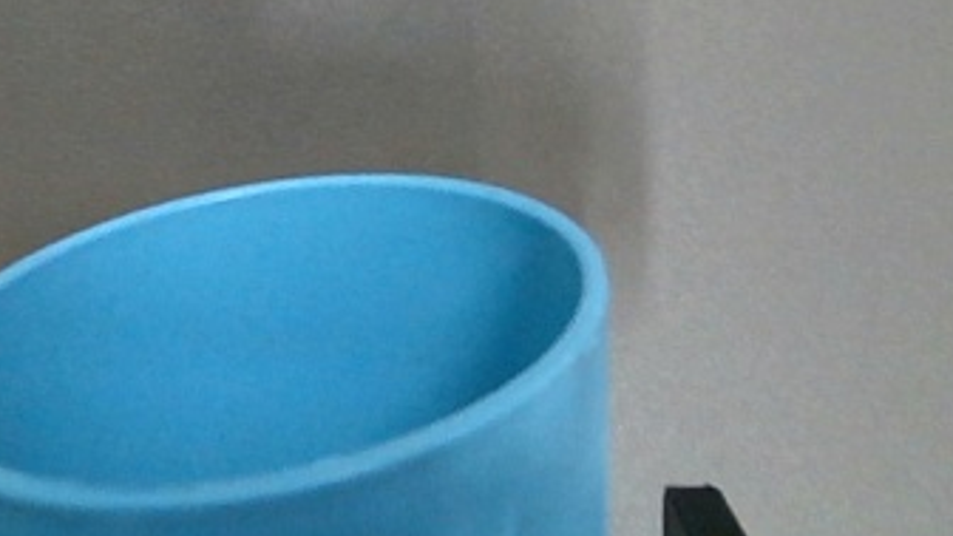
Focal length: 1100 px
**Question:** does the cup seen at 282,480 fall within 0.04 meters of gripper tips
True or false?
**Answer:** False.

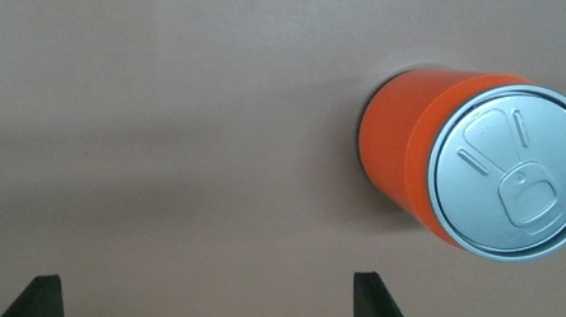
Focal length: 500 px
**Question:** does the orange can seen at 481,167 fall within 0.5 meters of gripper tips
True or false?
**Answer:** True.

